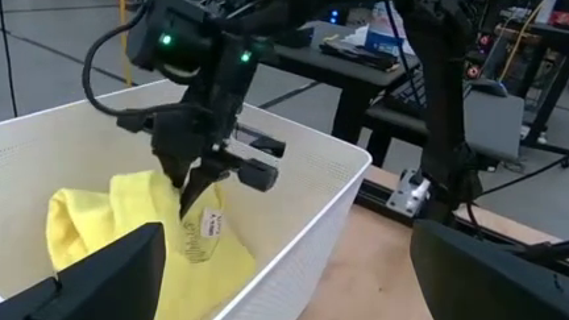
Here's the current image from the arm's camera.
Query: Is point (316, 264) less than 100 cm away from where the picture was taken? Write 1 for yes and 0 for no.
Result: 1
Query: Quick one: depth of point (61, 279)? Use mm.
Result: Roughly 71 mm.
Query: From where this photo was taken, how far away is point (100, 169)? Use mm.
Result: 510 mm, roughly.
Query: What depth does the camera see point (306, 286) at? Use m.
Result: Maybe 0.467 m.
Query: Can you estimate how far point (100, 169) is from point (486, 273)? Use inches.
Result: Close to 19.8 in.
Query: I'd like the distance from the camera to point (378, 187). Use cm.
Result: I'd say 86.6 cm.
